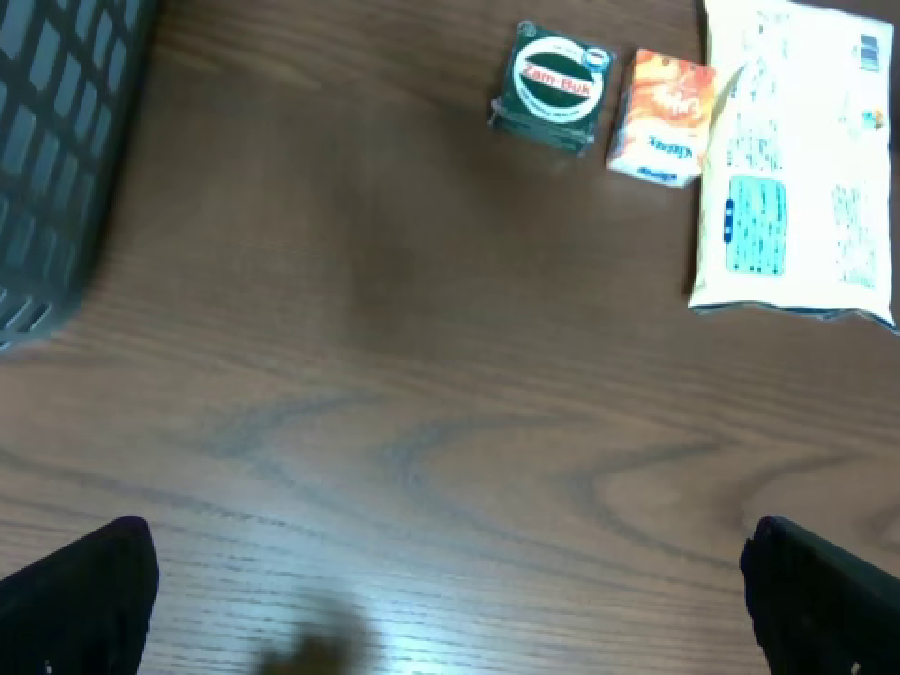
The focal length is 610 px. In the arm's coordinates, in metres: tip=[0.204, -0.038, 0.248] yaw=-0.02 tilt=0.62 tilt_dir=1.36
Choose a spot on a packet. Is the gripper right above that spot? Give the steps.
Packet: at (797, 169)
Where the gripper would land: (381, 466)
Error right in the picture ≈ 0.241 m
Error up in the picture ≈ 0.178 m
Picture right, in the arm's axes = (cos(yaw), sin(yaw)) = (cos(-0.02), sin(-0.02)) = (1.000, -0.020)
Picture up, in the arm's axes = (-sin(yaw), cos(yaw)) = (0.020, 1.000)
Move = error right × picture right + error up × picture up = 0.241 × (1.000, -0.020) + 0.178 × (0.020, 1.000) = (0.245, 0.173) m
Target = tip + move = (0.204, -0.038) + (0.245, 0.173) = (0.449, 0.135) m
Length of the move = √(0.245² + 0.173²) = 0.300 m
Lined up (within 0.02 m)? 0.300 ≥ 0.02, so no
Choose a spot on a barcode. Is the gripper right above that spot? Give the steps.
Barcode: at (867, 49)
Where the gripper would land: (381, 466)
Error right in the picture ≈ 0.293 m
Error up in the picture ≈ 0.259 m
Picture right, in the arm's axes = (cos(yaw), sin(yaw)) = (cos(-0.02), sin(-0.02)) = (1.000, -0.020)
Picture up, in the arm's axes = (-sin(yaw), cos(yaw)) = (0.020, 1.000)
Move = error right × picture right + error up × picture up = 0.293 × (1.000, -0.020) + 0.259 × (0.020, 1.000) = (0.298, 0.253) m
Target = tip + move = (0.204, -0.038) + (0.298, 0.253) = (0.502, 0.215) m
Length of the move = √(0.298² + 0.253²) = 0.391 m
Lined up (within 0.02 m)? 0.391 ≥ 0.02, so no
